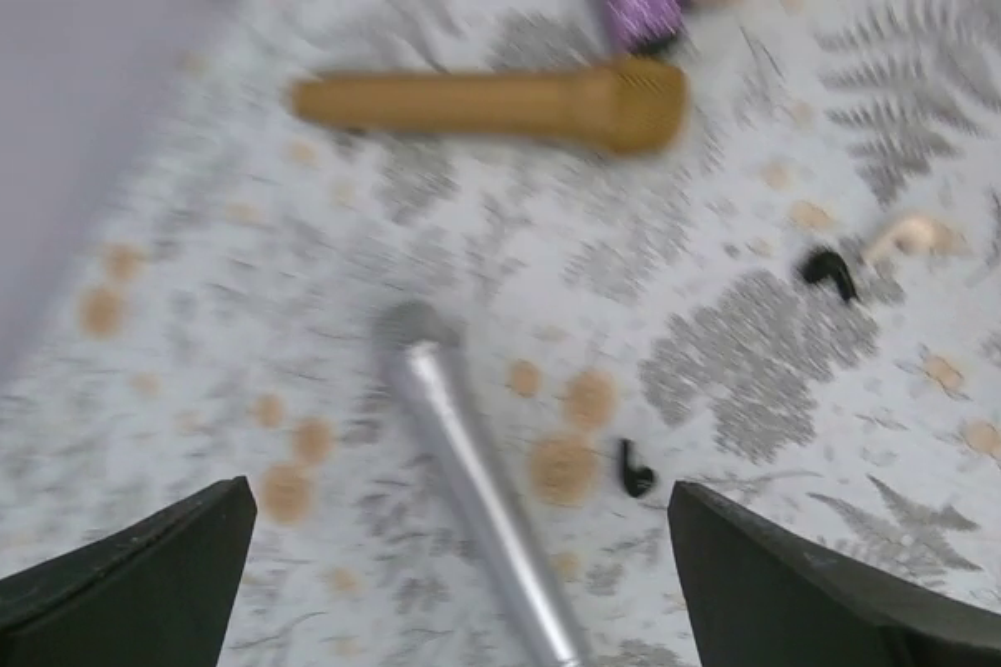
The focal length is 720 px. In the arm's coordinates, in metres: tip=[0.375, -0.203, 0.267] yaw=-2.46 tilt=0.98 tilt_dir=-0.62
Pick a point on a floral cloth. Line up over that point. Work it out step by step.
Floral cloth: pixel (927, 422)
Where the gripper would land: (631, 468)
Offset right in the image ≈ 0.137 m
Offset up in the image ≈ 0.023 m
Image right, in the arm's axes = (cos(yaw), sin(yaw)) = (cos(-2.46), sin(-2.46)) = (-0.777, -0.630)
Image up, in the arm's axes = (-sin(yaw), cos(yaw)) = (0.630, -0.777)
Move = offset right × image right + offset up × image up = 0.137 × (-0.777, -0.630) + 0.023 × (0.630, -0.777) = (-0.092, -0.104) m
New position = tip + move = (0.375, -0.203) + (-0.092, -0.104) = (0.283, -0.307) m
Length of the move = √((-0.092)² + (-0.104)²) = 0.139 m
Lined up before the move (within 0.02 m)? 0.139 ≥ 0.02, so no
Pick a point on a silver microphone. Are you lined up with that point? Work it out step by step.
Silver microphone: pixel (419, 344)
Where the gripper would land: (631, 468)
Offset right in the image ≈ -0.103 m
Offset up in the image ≈ 0.065 m
Image right, in the arm's axes = (cos(yaw), sin(yaw)) = (cos(-2.46), sin(-2.46)) = (-0.777, -0.630)
Image up, in the arm's axes = (-sin(yaw), cos(yaw)) = (0.630, -0.777)
Move = offset right × image right + offset up × image up = -0.103 × (-0.777, -0.630) + 0.065 × (0.630, -0.777) = (0.121, 0.014) m
New position = tip + move = (0.375, -0.203) + (0.121, 0.014) = (0.496, -0.189) m
Length of the move = √(0.121² + 0.014²) = 0.122 m
Lined up (within 0.02 m)? 0.122 ≥ 0.02, so no
